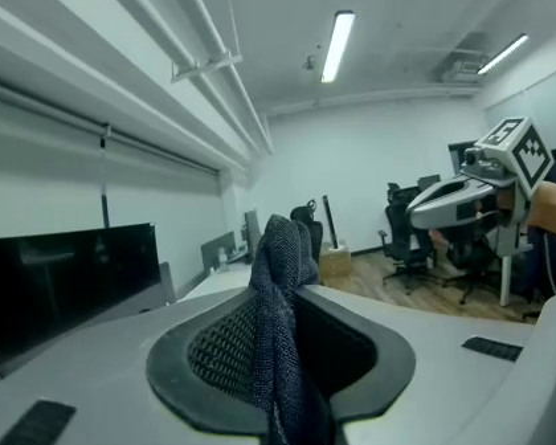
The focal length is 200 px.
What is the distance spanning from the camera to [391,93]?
2810 millimetres

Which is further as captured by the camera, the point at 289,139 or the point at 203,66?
the point at 289,139

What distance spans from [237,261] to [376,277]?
1.96 meters

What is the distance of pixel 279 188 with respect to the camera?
347.9 cm

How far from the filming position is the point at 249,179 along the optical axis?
3512mm

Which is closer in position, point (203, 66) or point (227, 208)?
point (203, 66)

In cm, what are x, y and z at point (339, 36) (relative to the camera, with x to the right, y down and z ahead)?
(67.8, -192.3, 151.4)

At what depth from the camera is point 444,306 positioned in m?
1.58

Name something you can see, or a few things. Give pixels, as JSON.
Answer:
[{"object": "cloth", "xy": [279, 352]}]

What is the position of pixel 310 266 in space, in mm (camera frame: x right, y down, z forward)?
(18, 25, 114)

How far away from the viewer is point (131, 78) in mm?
761

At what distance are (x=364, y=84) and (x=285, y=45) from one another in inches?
67.75

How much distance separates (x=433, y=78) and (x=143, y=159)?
200.73 inches

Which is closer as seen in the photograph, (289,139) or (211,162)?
(211,162)

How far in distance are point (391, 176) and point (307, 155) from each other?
1.58m

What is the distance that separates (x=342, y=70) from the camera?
2781 mm

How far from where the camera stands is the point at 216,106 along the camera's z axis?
1322mm

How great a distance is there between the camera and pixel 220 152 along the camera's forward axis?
7.513 feet
